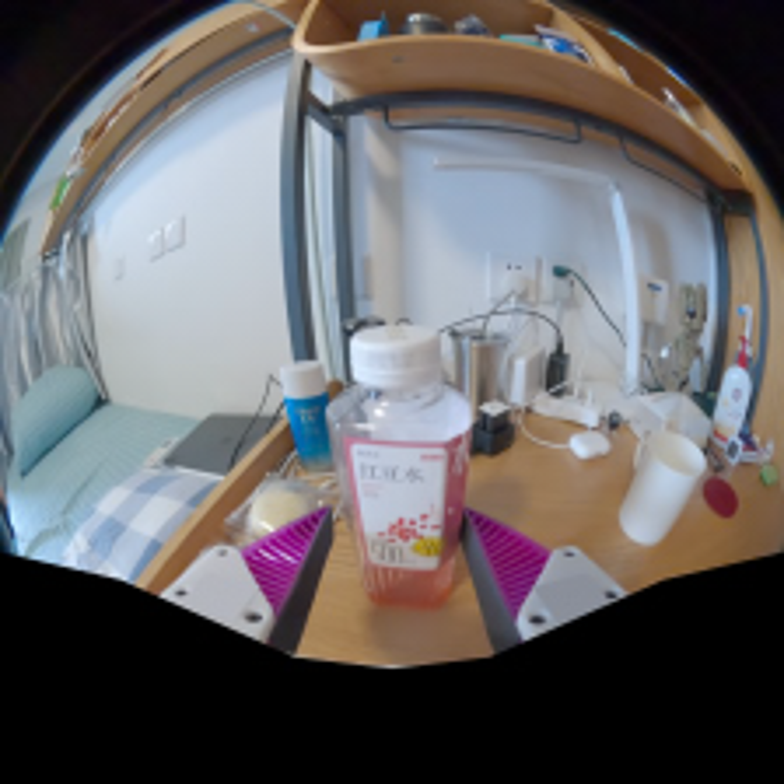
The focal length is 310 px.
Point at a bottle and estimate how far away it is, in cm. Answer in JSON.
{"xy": [400, 435], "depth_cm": 12.4}
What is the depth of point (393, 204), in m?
0.45
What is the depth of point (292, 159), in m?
0.26
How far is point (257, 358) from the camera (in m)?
0.63
